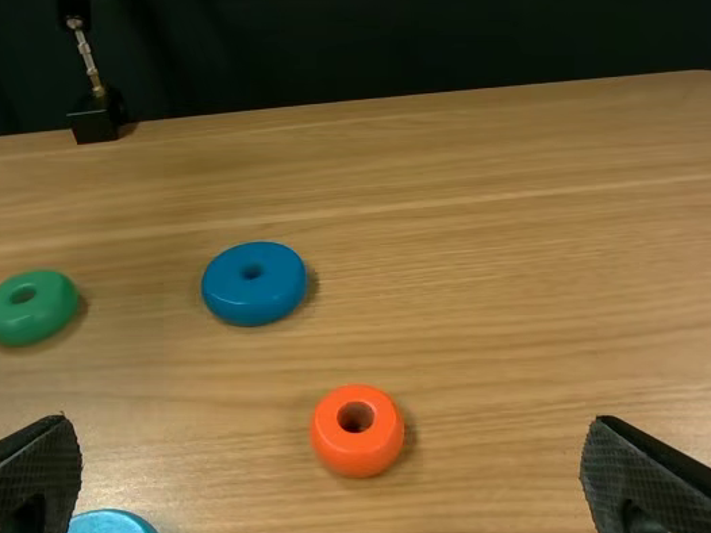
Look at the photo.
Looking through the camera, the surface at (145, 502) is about 235 mm away.
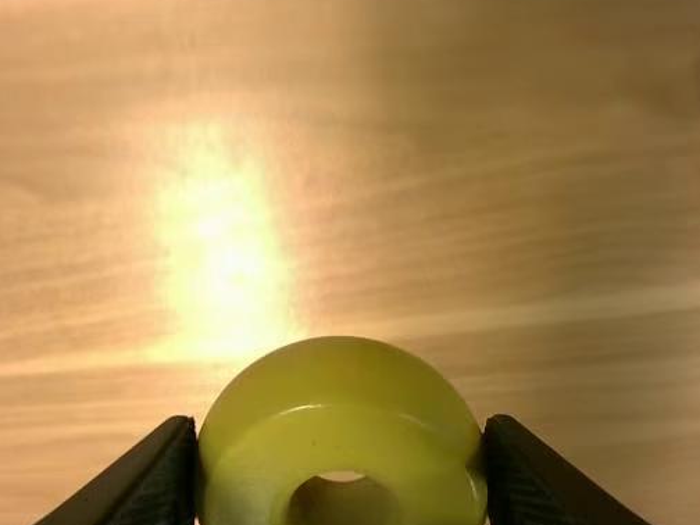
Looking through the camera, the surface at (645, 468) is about 296 mm away.
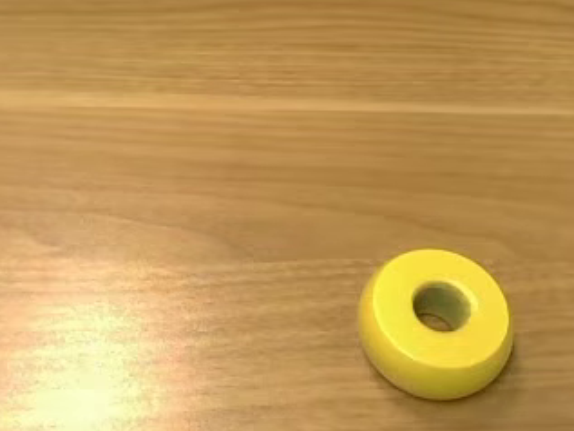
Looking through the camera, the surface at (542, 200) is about 278 mm away.
